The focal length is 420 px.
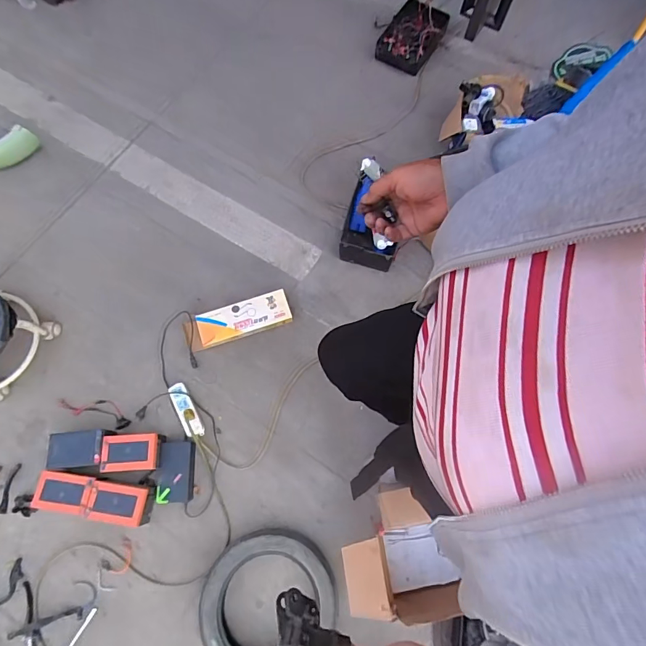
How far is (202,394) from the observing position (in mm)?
1348

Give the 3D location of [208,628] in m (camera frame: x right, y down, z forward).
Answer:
(-0.300, 0.798, 1.087)

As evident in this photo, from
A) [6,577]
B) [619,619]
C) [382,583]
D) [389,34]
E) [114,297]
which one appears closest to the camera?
[619,619]

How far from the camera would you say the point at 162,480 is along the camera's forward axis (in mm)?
1219

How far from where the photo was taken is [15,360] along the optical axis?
1334 millimetres

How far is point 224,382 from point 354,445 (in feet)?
1.537

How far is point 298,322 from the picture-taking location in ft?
4.740

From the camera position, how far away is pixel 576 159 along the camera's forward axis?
227 millimetres

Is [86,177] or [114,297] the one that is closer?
[114,297]

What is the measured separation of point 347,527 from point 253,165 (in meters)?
1.390

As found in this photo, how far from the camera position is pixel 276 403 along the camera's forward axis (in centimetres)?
134.6

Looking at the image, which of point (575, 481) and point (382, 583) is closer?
point (575, 481)

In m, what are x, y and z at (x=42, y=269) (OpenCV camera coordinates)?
(-0.981, -0.187, 1.456)

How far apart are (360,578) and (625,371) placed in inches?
40.75

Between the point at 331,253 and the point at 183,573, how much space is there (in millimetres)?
1140

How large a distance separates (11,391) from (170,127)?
119.1 cm

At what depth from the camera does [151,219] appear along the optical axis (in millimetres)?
1595

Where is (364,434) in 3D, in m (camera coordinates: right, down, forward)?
(0.131, 0.351, 1.307)

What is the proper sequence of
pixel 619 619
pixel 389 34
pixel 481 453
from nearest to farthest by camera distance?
pixel 619 619, pixel 481 453, pixel 389 34

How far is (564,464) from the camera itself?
0.617 feet

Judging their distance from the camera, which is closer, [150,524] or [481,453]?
[481,453]

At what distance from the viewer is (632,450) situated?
16.8 cm

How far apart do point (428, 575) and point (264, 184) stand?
1478 millimetres
